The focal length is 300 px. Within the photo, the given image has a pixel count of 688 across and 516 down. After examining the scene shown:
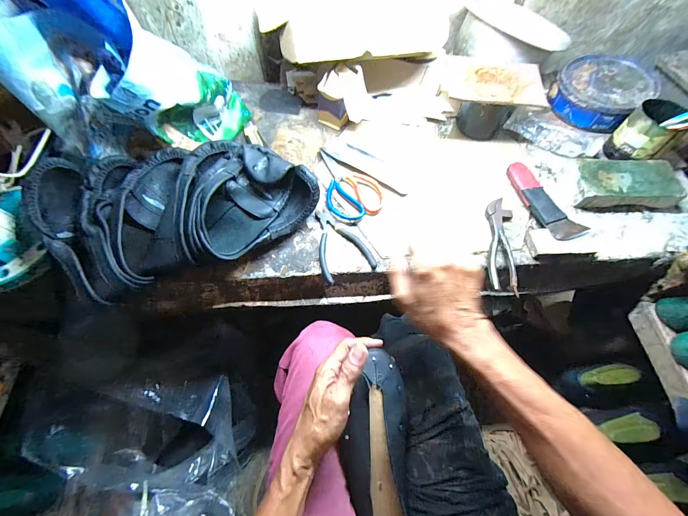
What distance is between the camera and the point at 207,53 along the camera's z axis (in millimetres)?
732

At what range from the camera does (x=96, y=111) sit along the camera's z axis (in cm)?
46.4

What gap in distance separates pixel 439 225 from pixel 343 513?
0.46 m

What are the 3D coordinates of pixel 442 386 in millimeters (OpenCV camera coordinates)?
(145, 189, 437)

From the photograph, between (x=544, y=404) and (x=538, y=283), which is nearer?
(x=544, y=404)

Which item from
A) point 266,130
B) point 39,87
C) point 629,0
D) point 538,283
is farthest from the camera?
point 629,0

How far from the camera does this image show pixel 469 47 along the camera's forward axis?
64.0 centimetres

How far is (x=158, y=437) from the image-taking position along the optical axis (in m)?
0.82

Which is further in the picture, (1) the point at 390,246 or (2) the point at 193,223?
(1) the point at 390,246

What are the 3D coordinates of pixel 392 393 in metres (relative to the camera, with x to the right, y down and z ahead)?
(0.064, 0.180, 0.392)

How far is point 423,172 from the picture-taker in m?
0.59

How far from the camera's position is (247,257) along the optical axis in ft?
1.66

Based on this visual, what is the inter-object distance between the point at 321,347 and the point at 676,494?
27.54 inches

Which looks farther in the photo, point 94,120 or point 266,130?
point 266,130

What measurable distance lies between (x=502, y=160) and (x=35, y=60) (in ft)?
2.56

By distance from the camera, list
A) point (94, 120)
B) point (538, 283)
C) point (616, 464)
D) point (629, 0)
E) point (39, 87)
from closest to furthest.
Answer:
point (616, 464), point (39, 87), point (94, 120), point (538, 283), point (629, 0)

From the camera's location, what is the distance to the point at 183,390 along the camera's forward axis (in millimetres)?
627

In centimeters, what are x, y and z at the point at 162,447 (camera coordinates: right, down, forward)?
(-49.7, 51.8, 80.9)

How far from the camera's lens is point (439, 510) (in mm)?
372

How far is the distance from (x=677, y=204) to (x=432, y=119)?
49.1 cm

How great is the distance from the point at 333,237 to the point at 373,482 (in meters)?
0.36

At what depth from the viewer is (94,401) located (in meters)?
0.72

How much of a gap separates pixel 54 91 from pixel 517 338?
4.125 feet
